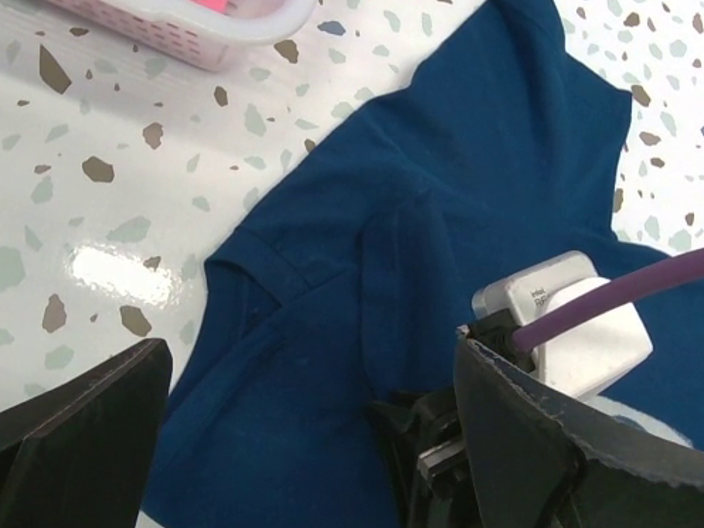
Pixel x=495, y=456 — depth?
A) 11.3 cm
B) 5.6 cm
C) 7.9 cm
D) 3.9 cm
A
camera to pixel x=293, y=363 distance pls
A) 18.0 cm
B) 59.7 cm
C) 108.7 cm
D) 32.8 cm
D
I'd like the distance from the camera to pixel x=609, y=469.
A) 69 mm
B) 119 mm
A
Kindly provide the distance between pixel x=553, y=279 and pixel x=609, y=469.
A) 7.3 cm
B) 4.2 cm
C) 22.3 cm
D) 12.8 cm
D
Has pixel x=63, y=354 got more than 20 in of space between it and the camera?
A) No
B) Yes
A
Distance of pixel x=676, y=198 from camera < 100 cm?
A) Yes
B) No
A
